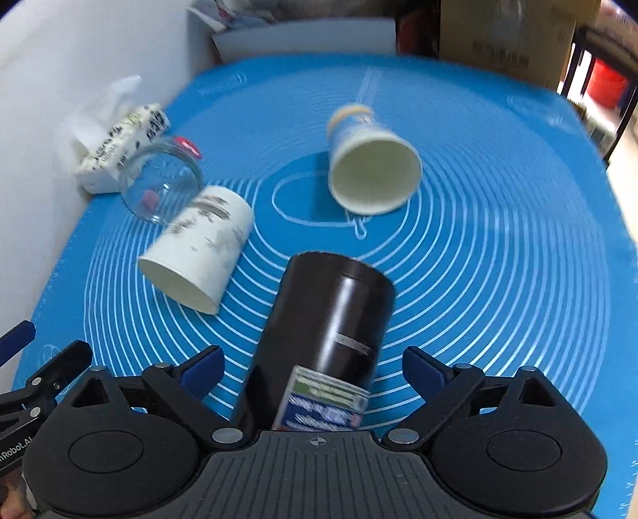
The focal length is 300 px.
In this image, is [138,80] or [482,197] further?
[138,80]

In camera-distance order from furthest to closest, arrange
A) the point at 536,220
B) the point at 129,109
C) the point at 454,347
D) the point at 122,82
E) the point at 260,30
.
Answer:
1. the point at 260,30
2. the point at 129,109
3. the point at 122,82
4. the point at 536,220
5. the point at 454,347

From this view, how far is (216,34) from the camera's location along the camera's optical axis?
417 mm

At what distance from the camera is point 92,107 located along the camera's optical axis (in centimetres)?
25.5

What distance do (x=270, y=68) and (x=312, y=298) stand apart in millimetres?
462

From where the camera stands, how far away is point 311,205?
24.9 cm

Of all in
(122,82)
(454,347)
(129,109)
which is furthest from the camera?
(129,109)

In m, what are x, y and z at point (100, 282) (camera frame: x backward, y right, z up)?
(-0.252, -0.230, -0.002)

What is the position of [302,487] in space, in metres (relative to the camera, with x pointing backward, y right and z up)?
(-0.043, -0.003, -0.036)

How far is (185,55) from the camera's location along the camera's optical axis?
40.3 cm

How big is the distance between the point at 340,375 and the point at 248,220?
14.7 cm

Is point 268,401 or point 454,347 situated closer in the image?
point 268,401

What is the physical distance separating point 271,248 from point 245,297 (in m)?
0.04

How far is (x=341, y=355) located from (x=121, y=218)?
1.022 feet

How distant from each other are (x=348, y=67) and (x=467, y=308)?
38.5 centimetres

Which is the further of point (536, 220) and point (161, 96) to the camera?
point (161, 96)

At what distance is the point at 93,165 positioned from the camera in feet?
0.88

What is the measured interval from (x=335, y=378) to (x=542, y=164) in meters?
0.31

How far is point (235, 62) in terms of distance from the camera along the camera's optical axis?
17.62 inches

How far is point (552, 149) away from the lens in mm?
247

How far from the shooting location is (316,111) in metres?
0.31

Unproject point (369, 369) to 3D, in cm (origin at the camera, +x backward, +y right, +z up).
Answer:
(-11.7, 2.0, -3.6)

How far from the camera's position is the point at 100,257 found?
26.8 cm
